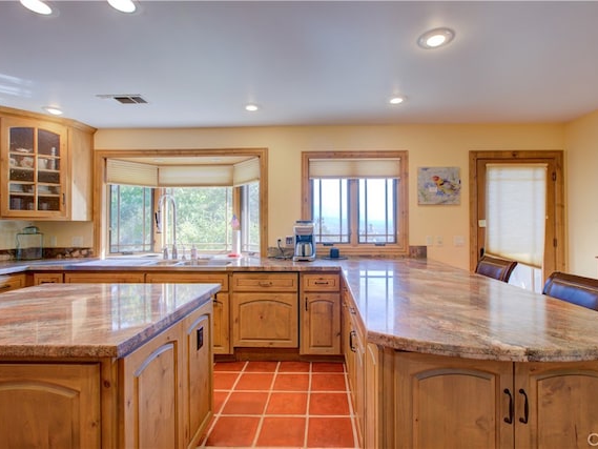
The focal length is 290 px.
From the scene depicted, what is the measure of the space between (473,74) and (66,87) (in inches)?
122

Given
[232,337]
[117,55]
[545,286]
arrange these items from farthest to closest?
[232,337]
[117,55]
[545,286]

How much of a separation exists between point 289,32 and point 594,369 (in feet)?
6.51

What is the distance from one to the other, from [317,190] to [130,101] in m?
1.95

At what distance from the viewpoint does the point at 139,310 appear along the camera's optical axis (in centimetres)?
131

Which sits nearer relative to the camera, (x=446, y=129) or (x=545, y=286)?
(x=545, y=286)

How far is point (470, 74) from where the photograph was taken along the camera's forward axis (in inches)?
80.8

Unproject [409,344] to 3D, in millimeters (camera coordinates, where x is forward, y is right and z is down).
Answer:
(916, 352, 381)

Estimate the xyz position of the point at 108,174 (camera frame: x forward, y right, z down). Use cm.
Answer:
(342, -217, -58)

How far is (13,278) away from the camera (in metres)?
2.70

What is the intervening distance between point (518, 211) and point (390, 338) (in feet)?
9.95

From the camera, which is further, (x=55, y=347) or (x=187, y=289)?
(x=187, y=289)

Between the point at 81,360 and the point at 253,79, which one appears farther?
the point at 253,79

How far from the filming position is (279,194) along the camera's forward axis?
10.7 ft

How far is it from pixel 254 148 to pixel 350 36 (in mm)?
1805

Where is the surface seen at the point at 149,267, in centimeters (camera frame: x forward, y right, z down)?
(279, -139, 40)

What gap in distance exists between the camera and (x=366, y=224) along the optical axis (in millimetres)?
3281

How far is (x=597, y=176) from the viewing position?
2.70 meters

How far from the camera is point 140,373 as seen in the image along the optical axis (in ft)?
3.52

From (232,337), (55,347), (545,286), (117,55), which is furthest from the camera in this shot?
(232,337)

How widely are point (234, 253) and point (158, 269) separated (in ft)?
3.04

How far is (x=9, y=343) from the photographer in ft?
3.21

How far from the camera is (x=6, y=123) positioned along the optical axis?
284 cm
